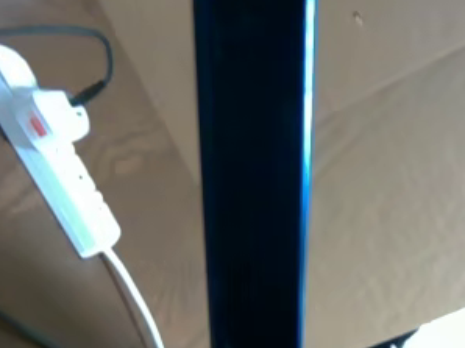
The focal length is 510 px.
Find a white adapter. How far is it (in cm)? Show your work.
Pixel: (41, 124)
Edges: (23, 162), (88, 121)
Span in pixels = sqrt((88 - 23)**2 + (162 - 121)**2) = 77 px
Physical span ~ 6.9 cm
Distance = focal length * physical span / span in pixels = 510 * 6.9 / 77 = 45.7 cm
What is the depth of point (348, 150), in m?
0.87
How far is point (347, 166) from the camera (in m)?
0.88
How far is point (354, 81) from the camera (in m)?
0.84
